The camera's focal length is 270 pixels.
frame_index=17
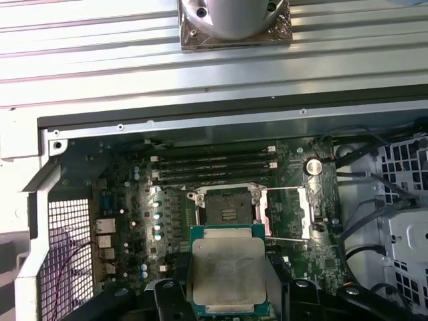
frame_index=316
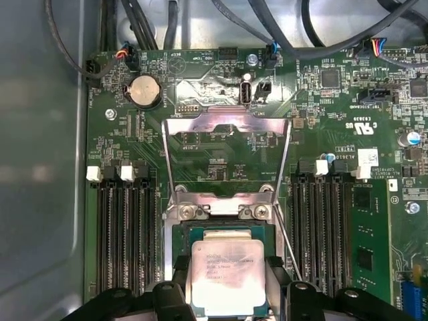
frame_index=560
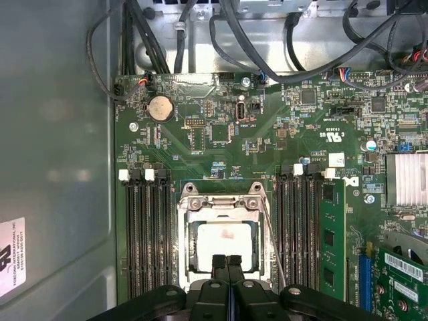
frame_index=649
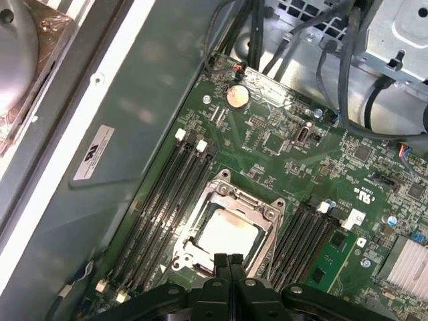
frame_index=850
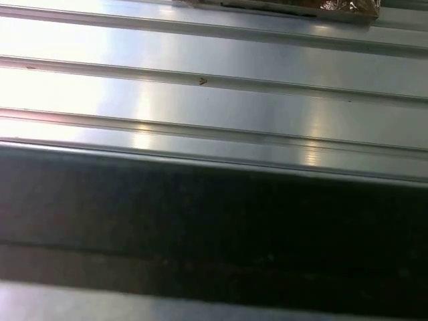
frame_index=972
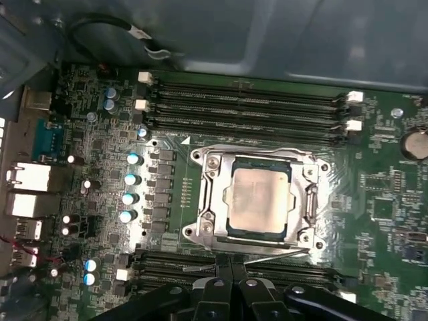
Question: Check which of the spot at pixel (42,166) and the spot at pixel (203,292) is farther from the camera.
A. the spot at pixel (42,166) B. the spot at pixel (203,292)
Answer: A. the spot at pixel (42,166)

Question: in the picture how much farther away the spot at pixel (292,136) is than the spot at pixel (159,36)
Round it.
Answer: 3 centimetres.

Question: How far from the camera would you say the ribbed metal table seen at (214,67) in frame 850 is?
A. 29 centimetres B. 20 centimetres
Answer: B. 20 centimetres

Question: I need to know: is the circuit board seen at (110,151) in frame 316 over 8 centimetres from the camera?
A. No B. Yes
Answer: B. Yes

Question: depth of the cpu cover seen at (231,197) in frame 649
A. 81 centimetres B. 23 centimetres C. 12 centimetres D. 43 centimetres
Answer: B. 23 centimetres

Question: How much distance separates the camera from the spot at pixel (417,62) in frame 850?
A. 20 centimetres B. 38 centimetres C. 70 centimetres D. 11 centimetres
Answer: A. 20 centimetres

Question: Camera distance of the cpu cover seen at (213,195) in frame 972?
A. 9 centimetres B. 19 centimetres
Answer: B. 19 centimetres

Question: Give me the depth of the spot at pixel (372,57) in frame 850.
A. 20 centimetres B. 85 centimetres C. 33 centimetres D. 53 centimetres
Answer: A. 20 centimetres

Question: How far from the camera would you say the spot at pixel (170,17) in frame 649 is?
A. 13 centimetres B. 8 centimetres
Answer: A. 13 centimetres

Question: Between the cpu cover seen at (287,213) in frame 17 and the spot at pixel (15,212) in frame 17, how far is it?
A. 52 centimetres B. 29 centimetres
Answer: B. 29 centimetres

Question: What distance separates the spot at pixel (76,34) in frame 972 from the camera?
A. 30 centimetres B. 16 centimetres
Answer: B. 16 centimetres

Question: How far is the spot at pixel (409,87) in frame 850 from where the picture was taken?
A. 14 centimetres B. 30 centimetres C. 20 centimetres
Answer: C. 20 centimetres

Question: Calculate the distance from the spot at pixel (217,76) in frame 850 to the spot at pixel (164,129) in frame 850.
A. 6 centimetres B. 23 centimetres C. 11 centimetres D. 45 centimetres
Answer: A. 6 centimetres

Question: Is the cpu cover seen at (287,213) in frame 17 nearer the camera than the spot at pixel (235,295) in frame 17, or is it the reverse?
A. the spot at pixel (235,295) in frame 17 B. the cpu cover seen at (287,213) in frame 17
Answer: A. the spot at pixel (235,295) in frame 17

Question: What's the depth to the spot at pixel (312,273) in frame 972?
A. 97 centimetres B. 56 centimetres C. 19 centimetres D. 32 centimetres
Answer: C. 19 centimetres

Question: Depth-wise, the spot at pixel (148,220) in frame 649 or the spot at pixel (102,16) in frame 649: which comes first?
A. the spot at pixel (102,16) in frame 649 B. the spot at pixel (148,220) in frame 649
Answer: A. the spot at pixel (102,16) in frame 649

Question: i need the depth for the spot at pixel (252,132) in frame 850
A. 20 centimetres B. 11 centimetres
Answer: A. 20 centimetres

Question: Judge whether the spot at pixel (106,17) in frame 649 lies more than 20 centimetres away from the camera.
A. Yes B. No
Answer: B. No

